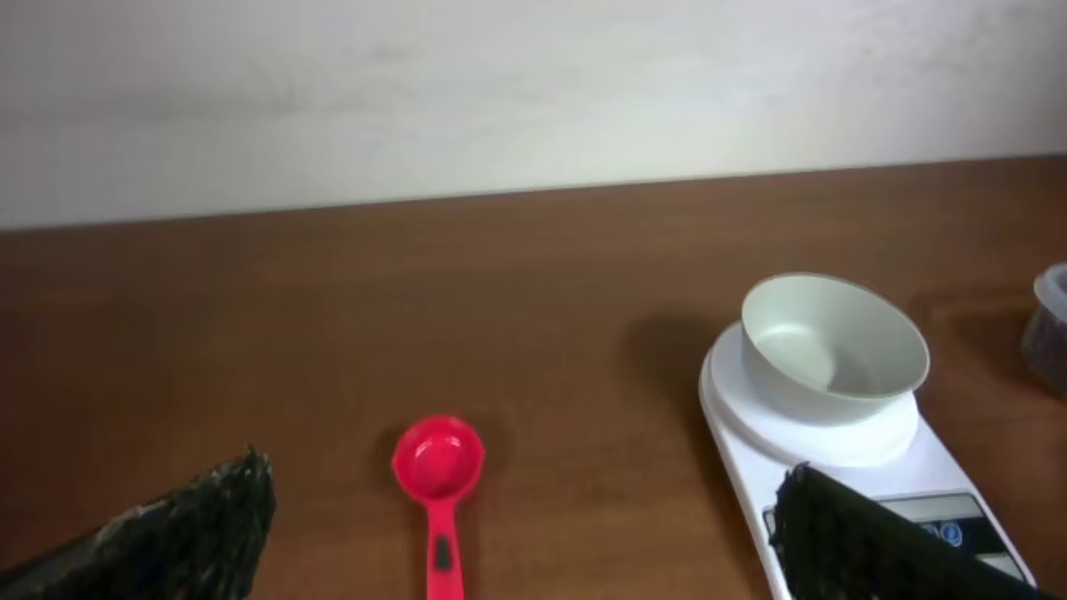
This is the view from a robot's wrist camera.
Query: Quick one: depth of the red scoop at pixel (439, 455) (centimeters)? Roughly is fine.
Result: 38 cm
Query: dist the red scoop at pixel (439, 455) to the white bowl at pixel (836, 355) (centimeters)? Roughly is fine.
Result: 31 cm
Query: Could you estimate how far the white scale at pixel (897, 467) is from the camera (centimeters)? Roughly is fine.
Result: 36 cm
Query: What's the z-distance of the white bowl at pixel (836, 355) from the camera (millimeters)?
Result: 410 mm
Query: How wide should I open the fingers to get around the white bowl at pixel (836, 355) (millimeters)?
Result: 121 mm
